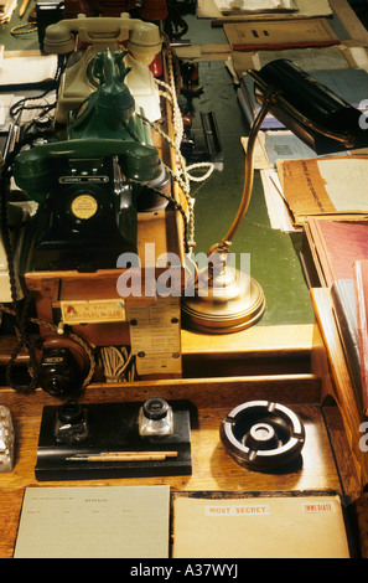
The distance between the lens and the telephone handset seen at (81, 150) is 1.28 m.
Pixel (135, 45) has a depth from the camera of 1.68 m.
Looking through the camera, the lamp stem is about 1.42 m away.
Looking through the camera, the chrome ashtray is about 1.34 m away.
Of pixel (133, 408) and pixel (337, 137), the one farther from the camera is pixel (133, 408).
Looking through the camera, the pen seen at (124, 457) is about 1.34 m away.
